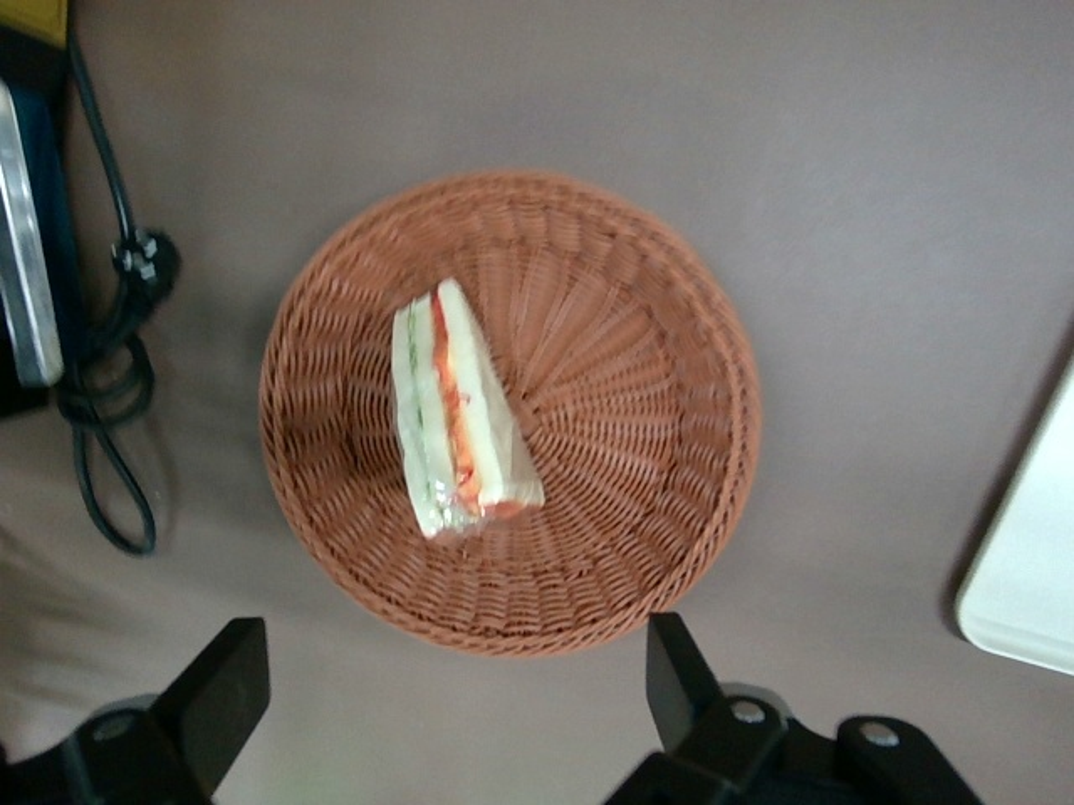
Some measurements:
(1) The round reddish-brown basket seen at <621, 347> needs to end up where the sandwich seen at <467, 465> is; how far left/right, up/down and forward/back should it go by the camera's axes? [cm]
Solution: left 8.6, down 6.6, back 8.3
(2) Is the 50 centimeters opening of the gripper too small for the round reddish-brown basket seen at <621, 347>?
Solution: No
